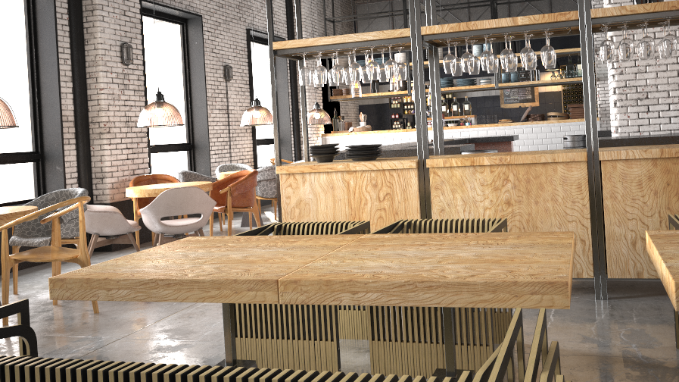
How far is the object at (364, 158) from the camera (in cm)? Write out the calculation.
Edge pixels: (346, 159), (378, 157)
Actual size ≈ 25.8 cm
Apparent size = √((378 - 346)² + (159 - 157)²) = 32 px
Focal length ≈ 670 px
Depth = focal length · actual size / apparent size = 670 · 25.8 / 32 = 540.2 cm
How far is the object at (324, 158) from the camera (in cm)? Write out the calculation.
Edge pixels: (311, 155), (339, 153)
Actual size ≈ 22.6 cm
Apparent size = √((339 - 311)² + (155 - 153)²) = 28 px
Depth = focal length · actual size / apparent size = 670 · 22.6 / 28 = 540.8 cm
